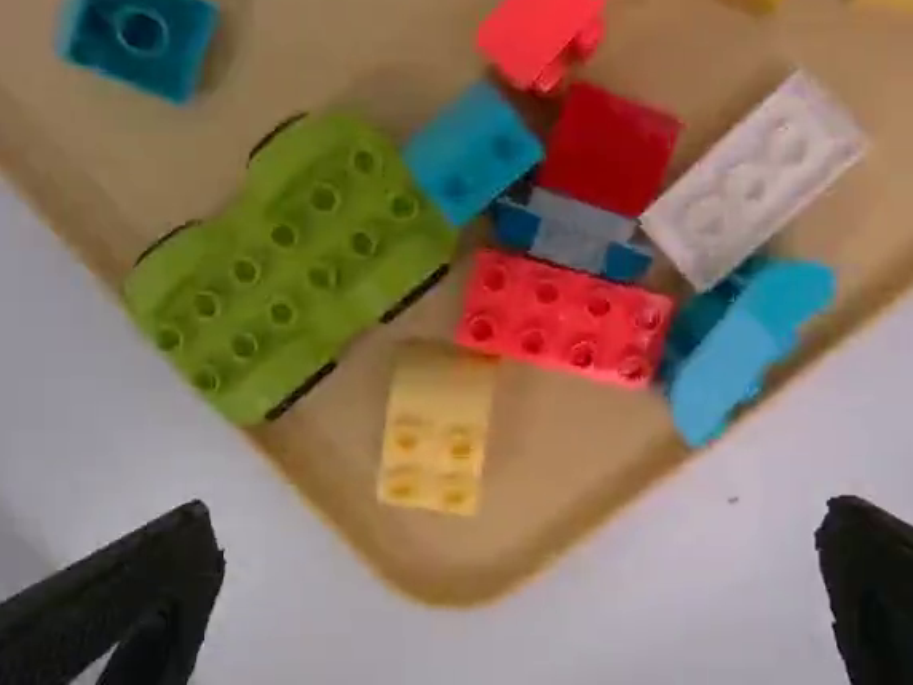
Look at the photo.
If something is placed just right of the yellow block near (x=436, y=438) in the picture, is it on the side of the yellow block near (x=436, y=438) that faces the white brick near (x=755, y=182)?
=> yes
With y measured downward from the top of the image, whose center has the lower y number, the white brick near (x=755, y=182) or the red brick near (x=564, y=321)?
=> the white brick
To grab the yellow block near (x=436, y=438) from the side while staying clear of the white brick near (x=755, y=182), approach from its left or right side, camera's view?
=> left
